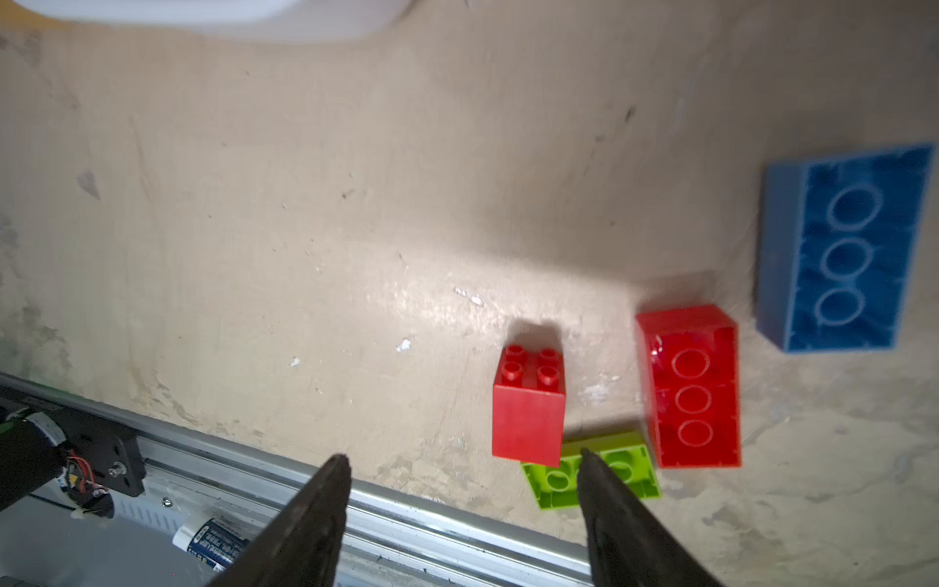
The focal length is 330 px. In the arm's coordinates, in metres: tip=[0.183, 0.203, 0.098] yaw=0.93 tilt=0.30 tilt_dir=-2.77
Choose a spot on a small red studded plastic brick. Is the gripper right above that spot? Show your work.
Small red studded plastic brick: pixel (529, 396)
Going straight down, the gripper lands at: (501, 343)
Offset right in the image ≈ 0.017 m
Offset up in the image ≈ -0.009 m
Image right, in the arm's axes = (cos(yaw), sin(yaw)) = (cos(0.93), sin(0.93)) = (0.598, 0.802)
Image up, in the arm's axes = (-sin(yaw), cos(yaw)) = (-0.802, 0.598)
Move = offset right × image right + offset up × image up = 0.017 × (0.598, 0.802) + (-0.009) × (-0.802, 0.598) = (0.017, 0.008) m
Target = tip + move = (0.183, 0.203) + (0.017, 0.008) = (0.200, 0.211) m
Distance to move = √(0.017² + 0.008²) = 0.019 m
Lined up (within 0.02 m)? 0.019 < 0.02, so yes
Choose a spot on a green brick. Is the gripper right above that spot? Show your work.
Green brick: pixel (621, 449)
Going straight down, the gripper lands at: (501, 343)
Offset right in the image ≈ 0.061 m
Offset up in the image ≈ -0.042 m
Image right, in the arm's axes = (cos(yaw), sin(yaw)) = (cos(0.93), sin(0.93)) = (0.598, 0.802)
Image up, in the arm's axes = (-sin(yaw), cos(yaw)) = (-0.802, 0.598)
Move = offset right × image right + offset up × image up = 0.061 × (0.598, 0.802) + (-0.042) × (-0.802, 0.598) = (0.070, 0.024) m
Target = tip + move = (0.183, 0.203) + (0.070, 0.024) = (0.253, 0.227) m
Distance to move = √(0.070² + 0.024²) = 0.074 m
Lined up (within 0.02 m)? 0.074 ≥ 0.02, so no
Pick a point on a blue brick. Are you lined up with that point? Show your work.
Blue brick: pixel (842, 206)
Going straight down, the gripper lands at: (501, 343)
Offset right in the image ≈ 0.113 m
Offset up in the image ≈ 0.067 m
Image right, in the arm's axes = (cos(yaw), sin(yaw)) = (cos(0.93), sin(0.93)) = (0.598, 0.802)
Image up, in the arm's axes = (-sin(yaw), cos(yaw)) = (-0.802, 0.598)
Move = offset right × image right + offset up × image up = 0.113 × (0.598, 0.802) + 0.067 × (-0.802, 0.598) = (0.014, 0.131) m
Target = tip + move = (0.183, 0.203) + (0.014, 0.131) = (0.197, 0.334) m
Distance to move = √(0.014² + 0.131²) = 0.132 m
Lined up (within 0.02 m)? 0.132 ≥ 0.02, so no
